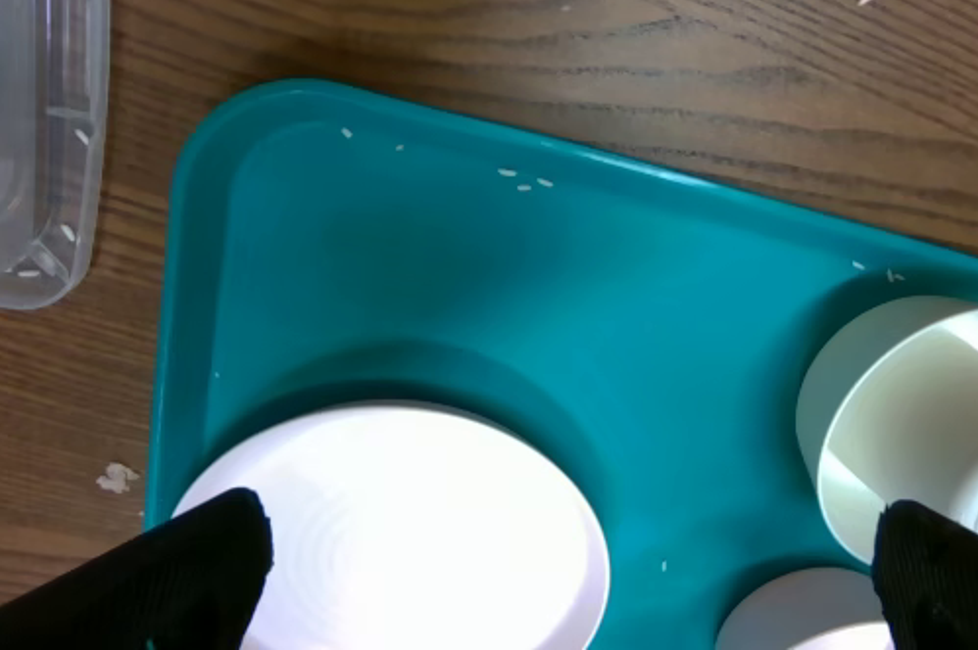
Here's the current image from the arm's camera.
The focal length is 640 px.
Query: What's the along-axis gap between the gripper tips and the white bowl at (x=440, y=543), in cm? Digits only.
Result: 13.8
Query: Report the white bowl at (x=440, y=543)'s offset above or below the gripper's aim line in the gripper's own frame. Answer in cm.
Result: 15.3 down
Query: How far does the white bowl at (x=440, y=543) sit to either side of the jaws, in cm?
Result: 6.0 to the left
